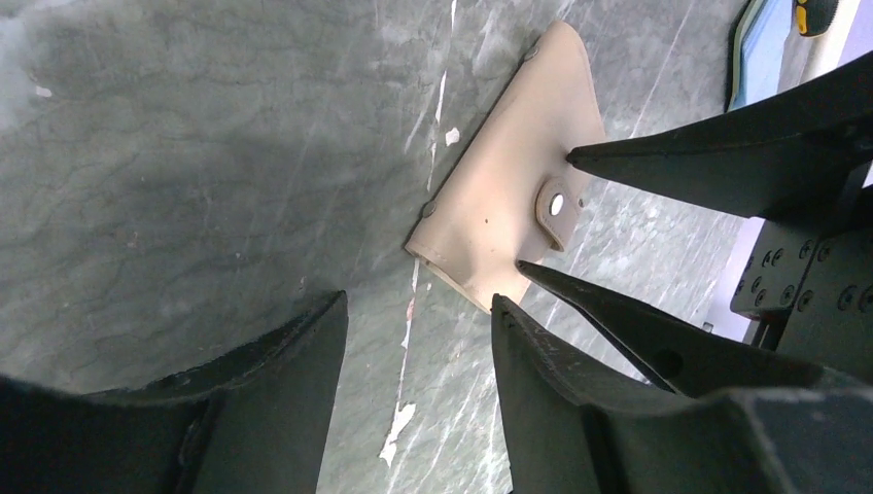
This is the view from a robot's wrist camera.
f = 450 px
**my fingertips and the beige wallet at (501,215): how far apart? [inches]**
The fingertips are 2.0 inches from the beige wallet at (501,215).

